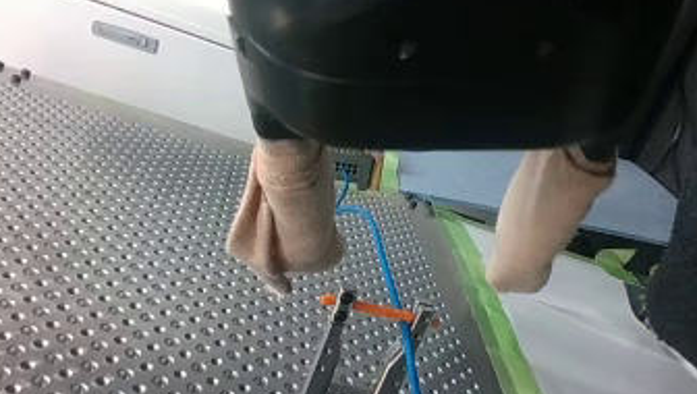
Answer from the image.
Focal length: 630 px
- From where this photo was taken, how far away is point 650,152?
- 126.5 cm
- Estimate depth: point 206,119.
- 127.8 cm
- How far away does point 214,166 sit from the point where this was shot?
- 73.6 cm
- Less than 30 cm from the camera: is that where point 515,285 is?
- yep
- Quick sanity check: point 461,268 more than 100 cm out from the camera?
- nope
